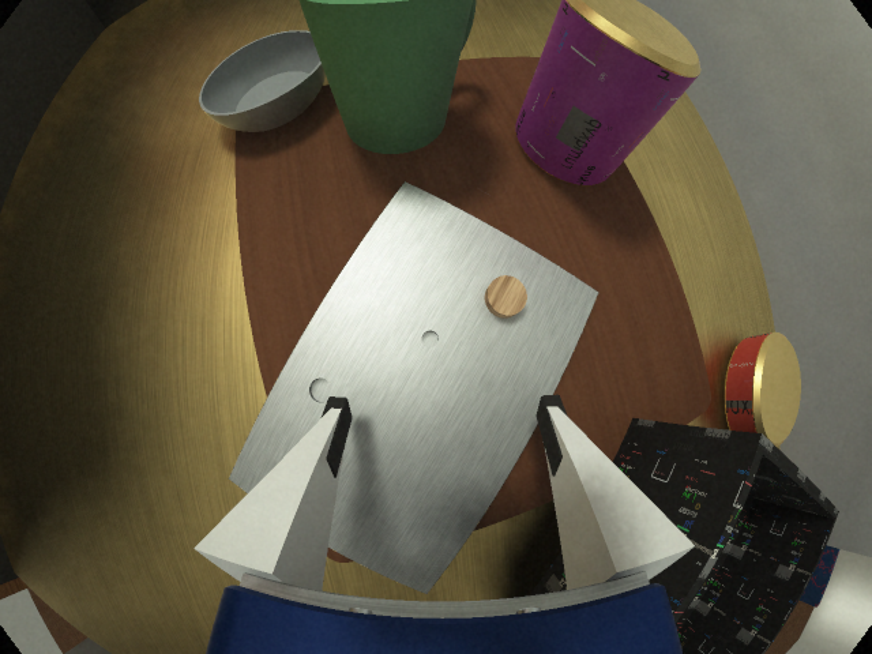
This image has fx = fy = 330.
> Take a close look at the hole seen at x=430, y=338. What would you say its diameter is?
Approx. 8 millimetres.
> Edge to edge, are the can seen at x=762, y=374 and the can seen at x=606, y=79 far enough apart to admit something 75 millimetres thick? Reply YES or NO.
YES.
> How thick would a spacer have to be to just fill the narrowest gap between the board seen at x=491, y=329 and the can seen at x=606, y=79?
Approx. 57 millimetres.
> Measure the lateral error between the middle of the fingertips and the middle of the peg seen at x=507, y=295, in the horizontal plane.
Approx. 60 millimetres.
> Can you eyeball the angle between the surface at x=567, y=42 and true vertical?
Approx. 0 degrees.
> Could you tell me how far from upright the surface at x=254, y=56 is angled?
Approx. 15 degrees.
